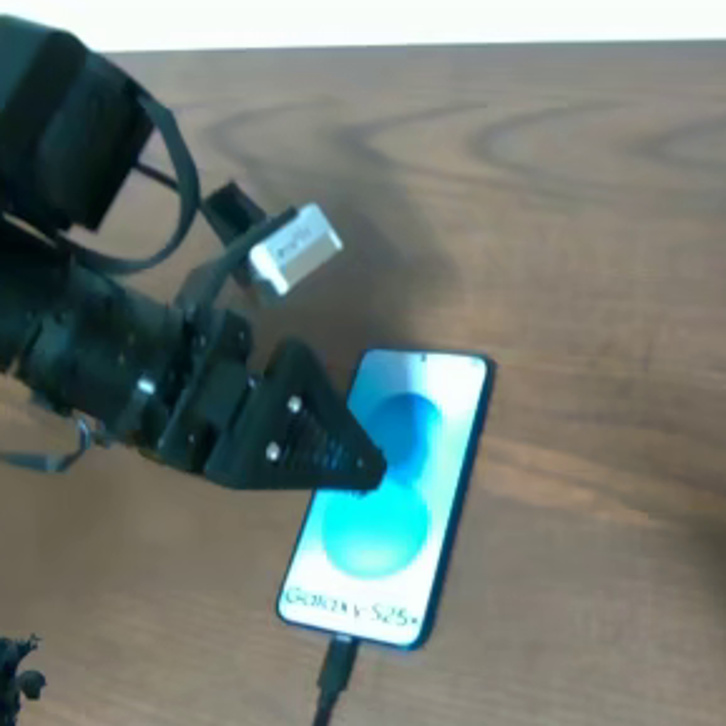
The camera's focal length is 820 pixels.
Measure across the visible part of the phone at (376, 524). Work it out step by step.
Actual size: about 15.6 cm
Edges: (349, 634), (421, 352)
Size in pixels = sqrt((421 - 349)^2 + (634 - 352)^2) = 291 px
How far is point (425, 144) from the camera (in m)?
0.550
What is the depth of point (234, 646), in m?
0.395
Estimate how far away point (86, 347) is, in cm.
30.9
